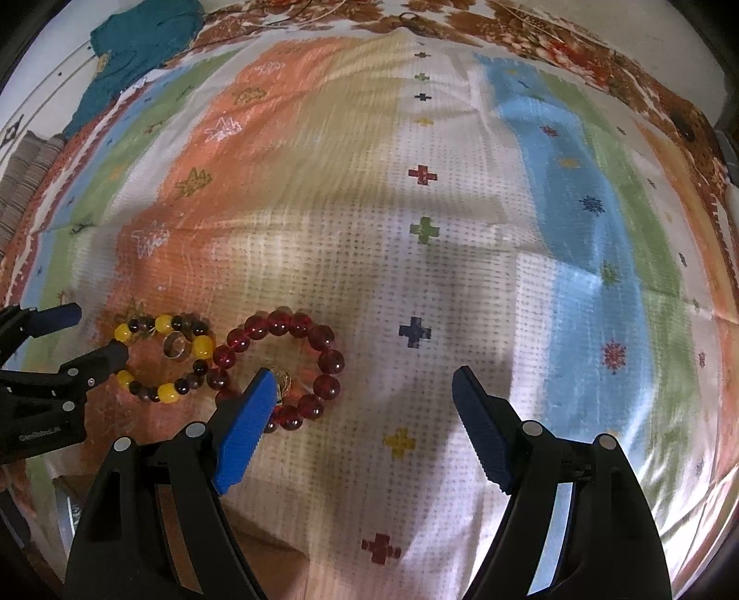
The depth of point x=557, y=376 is 0.13 meters.
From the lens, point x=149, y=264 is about 0.16 meters away.
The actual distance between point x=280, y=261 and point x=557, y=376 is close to 0.17 meters.
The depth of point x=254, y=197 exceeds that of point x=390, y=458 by 0.05 meters.
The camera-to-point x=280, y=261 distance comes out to 0.16 meters.
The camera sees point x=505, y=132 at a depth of 0.20 meters.
